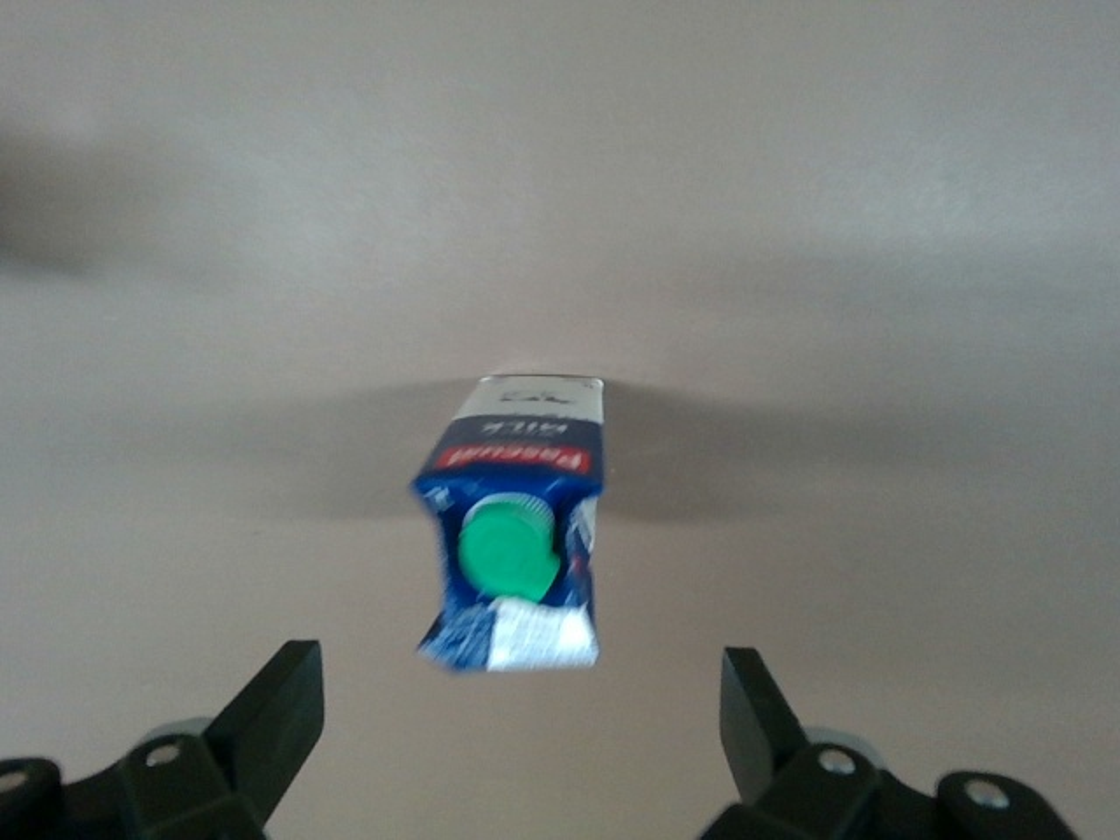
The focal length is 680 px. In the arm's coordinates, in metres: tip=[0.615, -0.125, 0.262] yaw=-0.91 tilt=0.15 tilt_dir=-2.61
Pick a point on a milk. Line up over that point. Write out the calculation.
Milk: at (511, 545)
Spot straight below the gripper: (537, 570)
Offset right in the image ≈ -0.008 m
Offset up in the image ≈ 0.009 m
Image right, in the arm's axes = (cos(yaw), sin(yaw)) = (cos(-0.91), sin(-0.91)) = (0.614, -0.790)
Image up, in the arm's axes = (-sin(yaw), cos(yaw)) = (0.790, 0.614)
Move = offset right · image right + offset up · image up = -0.008 · (0.614, -0.790) + 0.009 · (0.790, 0.614) = (0.002, 0.012) m
Goal = tip + move = (0.615, -0.125) + (0.002, 0.012) = (0.617, -0.113) m
Length of the move = √(0.002² + 0.012²) = 0.012 m
Lined up already (within 0.02 m)? 0.012 < 0.02, so yes
